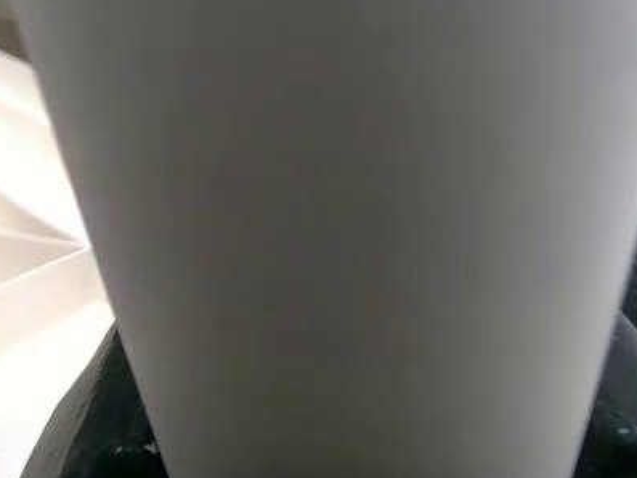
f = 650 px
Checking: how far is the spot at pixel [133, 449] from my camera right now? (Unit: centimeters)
6cm, roughly.

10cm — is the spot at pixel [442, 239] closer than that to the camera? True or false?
True.

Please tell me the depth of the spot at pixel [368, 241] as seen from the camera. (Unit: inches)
About 2in.

